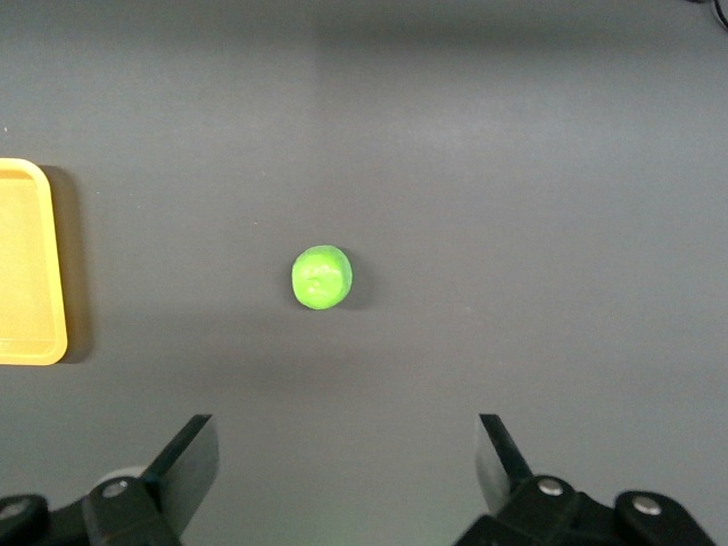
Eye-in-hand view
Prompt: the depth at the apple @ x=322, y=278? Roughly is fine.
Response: approx. 0.50 m

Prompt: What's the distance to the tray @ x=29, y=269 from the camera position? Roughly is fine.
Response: approx. 0.58 m

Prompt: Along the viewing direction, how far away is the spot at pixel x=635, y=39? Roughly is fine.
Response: approx. 0.51 m

